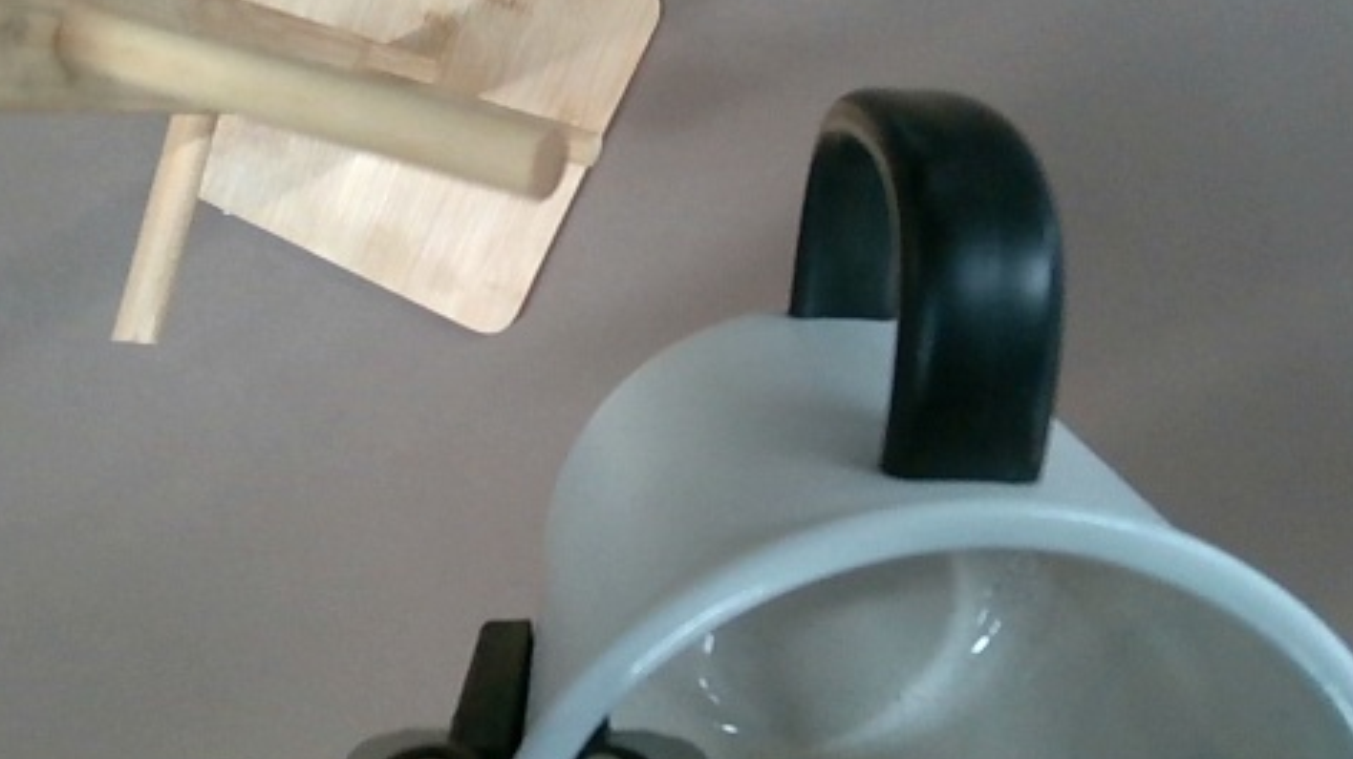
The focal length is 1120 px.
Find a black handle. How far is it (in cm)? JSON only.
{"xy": [930, 227], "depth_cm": 11.2}
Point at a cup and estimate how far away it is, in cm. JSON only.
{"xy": [961, 628], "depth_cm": 18.7}
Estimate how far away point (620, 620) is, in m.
0.112
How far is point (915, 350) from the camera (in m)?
0.110
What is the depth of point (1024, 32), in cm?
45.6
